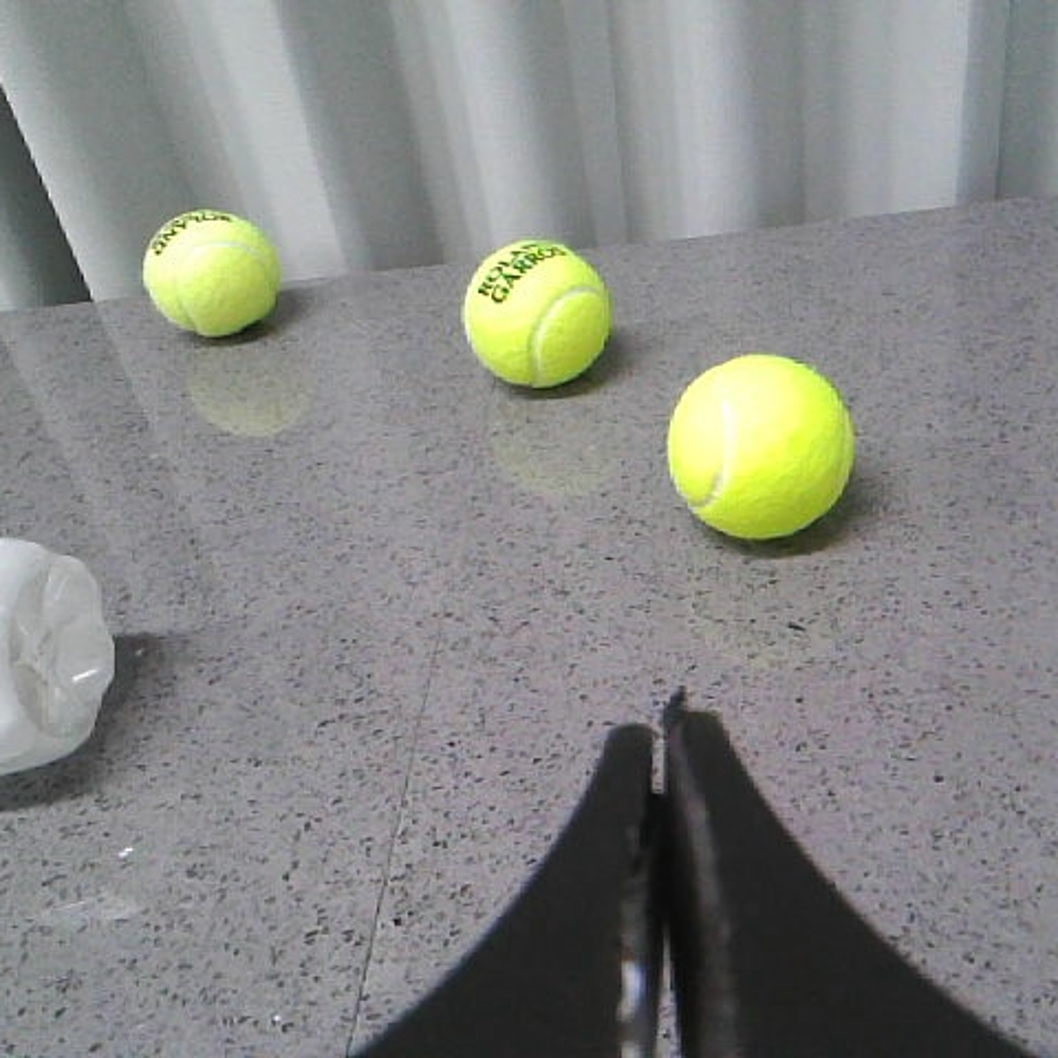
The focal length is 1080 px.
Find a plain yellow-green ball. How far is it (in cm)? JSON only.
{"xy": [763, 428], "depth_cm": 36.7}
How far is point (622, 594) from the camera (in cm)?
38.5
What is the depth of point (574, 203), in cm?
66.9
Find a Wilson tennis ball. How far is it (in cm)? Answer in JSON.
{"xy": [536, 309], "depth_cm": 47.6}
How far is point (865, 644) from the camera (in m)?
0.350
